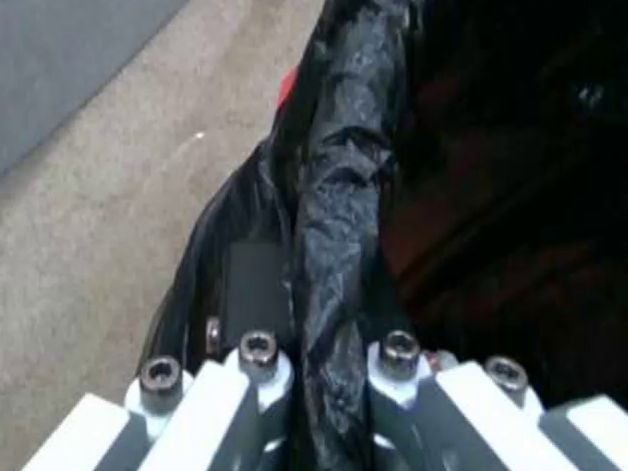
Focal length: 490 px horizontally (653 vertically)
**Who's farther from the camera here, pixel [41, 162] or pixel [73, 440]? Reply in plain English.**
Pixel [41, 162], I'd say.

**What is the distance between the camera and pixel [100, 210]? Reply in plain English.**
Somewhere near 20.3 in.

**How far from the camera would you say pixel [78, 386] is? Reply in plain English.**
Around 16.7 in.

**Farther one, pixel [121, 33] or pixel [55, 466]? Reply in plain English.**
Pixel [121, 33] is deeper.

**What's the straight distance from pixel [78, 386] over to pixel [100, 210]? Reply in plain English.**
It's about 6.2 in.

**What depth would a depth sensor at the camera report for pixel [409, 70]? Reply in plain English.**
I'd estimate 5.1 in.

